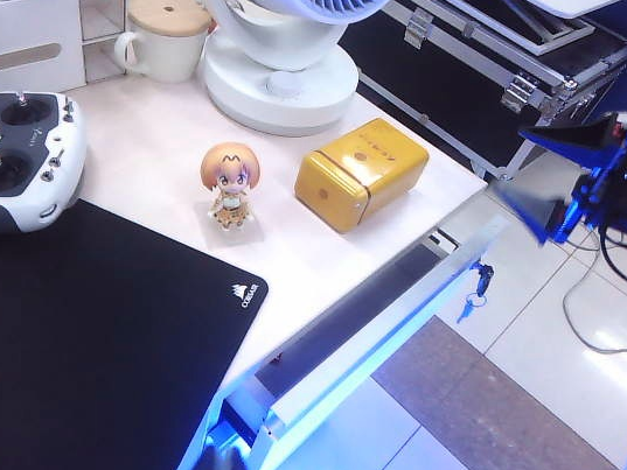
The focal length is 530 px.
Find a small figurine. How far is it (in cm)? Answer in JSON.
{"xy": [231, 170], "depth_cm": 48.0}
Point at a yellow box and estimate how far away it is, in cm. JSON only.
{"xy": [353, 176], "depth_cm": 55.0}
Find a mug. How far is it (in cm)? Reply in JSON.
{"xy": [166, 60], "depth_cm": 66.9}
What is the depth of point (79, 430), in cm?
38.8
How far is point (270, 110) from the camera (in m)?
0.64
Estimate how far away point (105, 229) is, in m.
0.52
